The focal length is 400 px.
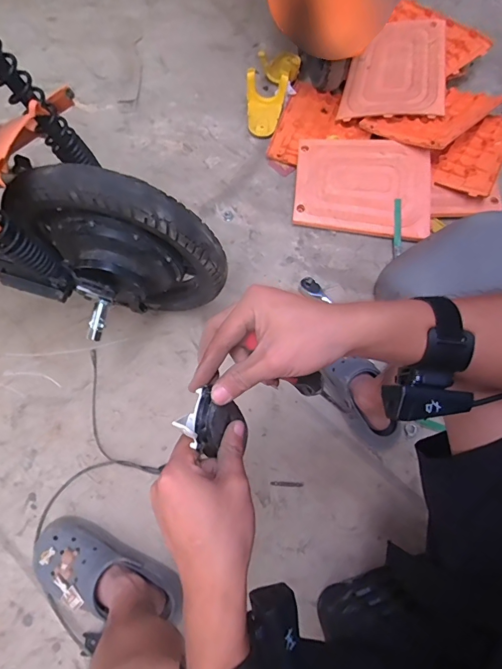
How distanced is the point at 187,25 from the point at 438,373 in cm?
147.2

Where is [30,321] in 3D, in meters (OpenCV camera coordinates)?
(-0.488, -0.028, 0.885)

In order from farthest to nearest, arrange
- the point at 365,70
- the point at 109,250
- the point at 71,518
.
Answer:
the point at 365,70
the point at 71,518
the point at 109,250

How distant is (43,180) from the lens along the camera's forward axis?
0.550 meters

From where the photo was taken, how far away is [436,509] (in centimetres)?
47.6

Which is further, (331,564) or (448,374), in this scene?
(331,564)

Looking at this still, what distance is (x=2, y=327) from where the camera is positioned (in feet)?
2.897

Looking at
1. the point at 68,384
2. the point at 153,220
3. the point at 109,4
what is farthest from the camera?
the point at 109,4

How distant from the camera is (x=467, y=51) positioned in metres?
1.195

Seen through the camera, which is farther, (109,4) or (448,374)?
(109,4)

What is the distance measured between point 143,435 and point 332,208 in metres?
0.683

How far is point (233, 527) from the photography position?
279 mm

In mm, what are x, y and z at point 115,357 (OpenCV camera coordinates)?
(-288, 48, 851)

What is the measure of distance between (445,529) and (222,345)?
36.0cm

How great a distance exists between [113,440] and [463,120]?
46.98 inches

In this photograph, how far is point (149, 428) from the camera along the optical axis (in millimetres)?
793

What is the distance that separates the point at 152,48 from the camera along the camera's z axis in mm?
1246

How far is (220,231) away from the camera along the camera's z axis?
0.985 m

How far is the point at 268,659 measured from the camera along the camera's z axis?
0.285 metres

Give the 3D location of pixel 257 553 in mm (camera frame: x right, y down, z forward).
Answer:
(11, 399, 727)

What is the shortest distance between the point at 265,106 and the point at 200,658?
1233mm

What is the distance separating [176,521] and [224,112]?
45.71 inches

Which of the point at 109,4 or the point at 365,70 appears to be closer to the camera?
the point at 365,70
